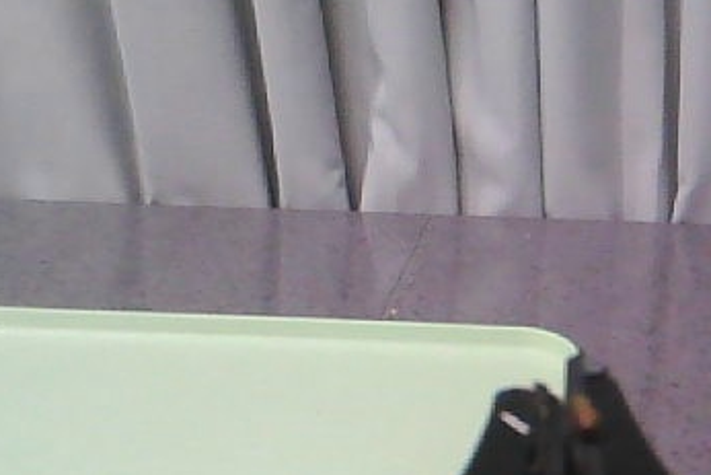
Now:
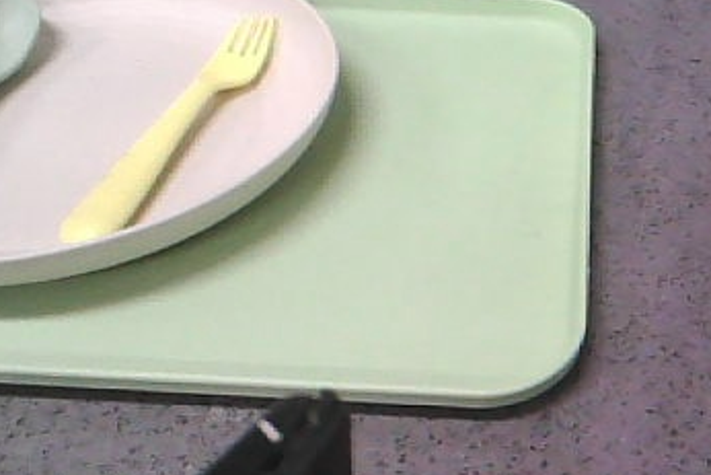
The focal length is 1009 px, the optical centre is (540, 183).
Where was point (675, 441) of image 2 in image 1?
out of view
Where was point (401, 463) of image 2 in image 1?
out of view
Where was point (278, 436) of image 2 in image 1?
on the gripper
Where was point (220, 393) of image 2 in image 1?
out of view
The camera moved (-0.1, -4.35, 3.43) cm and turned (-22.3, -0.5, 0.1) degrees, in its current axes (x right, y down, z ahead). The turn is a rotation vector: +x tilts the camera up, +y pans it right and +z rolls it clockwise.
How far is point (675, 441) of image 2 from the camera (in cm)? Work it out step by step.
In image 1: out of view, so can't triangulate
Depth ≈ 31.9 cm
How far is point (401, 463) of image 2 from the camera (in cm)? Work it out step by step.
In image 1: out of view, so can't triangulate
Depth ≈ 31.2 cm
